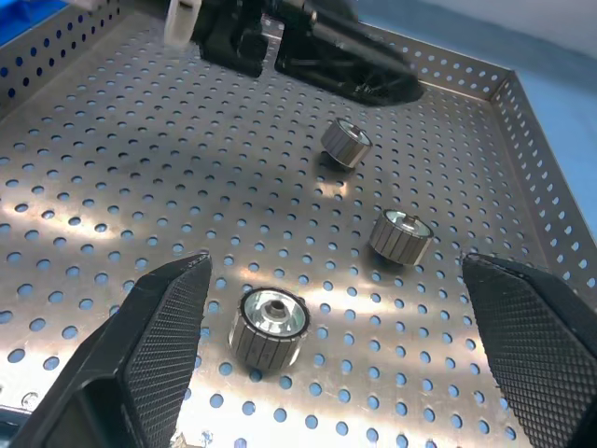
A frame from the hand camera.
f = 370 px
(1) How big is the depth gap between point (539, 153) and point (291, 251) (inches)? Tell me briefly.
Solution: Roughly 4.2 in.
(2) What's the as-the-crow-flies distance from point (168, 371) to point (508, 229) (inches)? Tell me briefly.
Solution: roughly 12.2 in
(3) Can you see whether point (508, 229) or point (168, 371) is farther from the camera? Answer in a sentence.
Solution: I think point (508, 229).
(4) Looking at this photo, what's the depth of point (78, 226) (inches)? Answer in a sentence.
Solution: Point (78, 226) sits about 8.4 in away.
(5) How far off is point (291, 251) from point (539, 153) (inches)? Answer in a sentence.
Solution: They're about 10.8 in apart.
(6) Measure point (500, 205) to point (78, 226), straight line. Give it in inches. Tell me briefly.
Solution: 12.9 in
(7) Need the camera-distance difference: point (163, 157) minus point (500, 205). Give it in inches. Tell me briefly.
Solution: Roughly -2.2 in.
